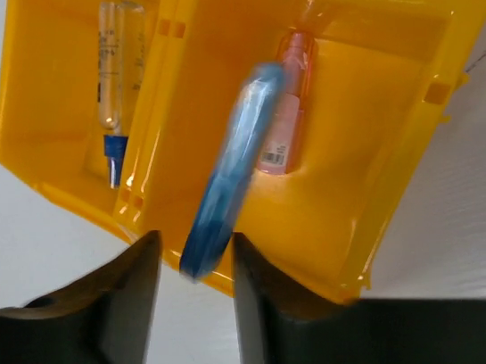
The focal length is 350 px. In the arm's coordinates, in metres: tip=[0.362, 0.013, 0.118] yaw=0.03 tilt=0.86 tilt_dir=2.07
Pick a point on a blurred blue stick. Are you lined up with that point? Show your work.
Blurred blue stick: pixel (229, 175)
Where the gripper would land if lowered straight down: (269, 207)
Error right in the image ~ 0.020 m (measured parallel to the ground, though from here the point appears left of the landing spot)
Error up in the image ~ 0.029 m
Image right, in the arm's axes = (cos(yaw), sin(yaw)) = (cos(0.03), sin(0.03)) = (1.000, 0.030)
Image up, in the arm's axes = (-sin(yaw), cos(yaw)) = (-0.030, 1.000)
Move = error right * image right + error up * image up = 0.020 * (1.000, 0.030) + 0.029 * (-0.030, 1.000) = (0.019, 0.030) m
New position = tip + move = (0.362, 0.013) + (0.019, 0.030) = (0.381, 0.043) m
Distance to move = sqrt(0.019**2 + 0.030**2) = 0.036 m
Lined up (within 0.02 m)? 0.036 >= 0.02, so no
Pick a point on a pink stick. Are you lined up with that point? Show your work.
Pink stick: pixel (285, 118)
Where the gripper would land if lowered straight down: (269, 207)
Error right in the image ~ 0.014 m
Error up in the image ~ 0.058 m
Image right, in the arm's axes = (cos(yaw), sin(yaw)) = (cos(0.03), sin(0.03)) = (1.000, 0.030)
Image up, in the arm's axes = (-sin(yaw), cos(yaw)) = (-0.030, 1.000)
Move = error right * image right + error up * image up = 0.014 * (1.000, 0.030) + 0.058 * (-0.030, 1.000) = (0.012, 0.058) m
New position = tip + move = (0.362, 0.013) + (0.012, 0.058) = (0.374, 0.071) m
Distance to move = sqrt(0.012**2 + 0.058**2) = 0.059 m
Lined up (within 0.02 m)? 0.059 >= 0.02, so no
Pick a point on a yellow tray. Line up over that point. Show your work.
Yellow tray: pixel (49, 118)
Where the gripper would land if lowered straight down: (269, 207)
Error right in the image ~ -0.148 m
Error up in the image ~ 0.060 m
Image right, in the arm's axes = (cos(yaw), sin(yaw)) = (cos(0.03), sin(0.03)) = (1.000, 0.030)
Image up, in the arm's axes = (-sin(yaw), cos(yaw)) = (-0.030, 1.000)
Move = error right * image right + error up * image up = -0.148 * (1.000, 0.030) + 0.060 * (-0.030, 1.000) = (-0.150, 0.056) m
New position = tip + move = (0.362, 0.013) + (-0.150, 0.056) = (0.212, 0.069) m
Distance to move = sqrt((-0.150)**2 + 0.056**2) = 0.160 m
Lined up already (within 0.02 m)? 0.160 >= 0.02, so no
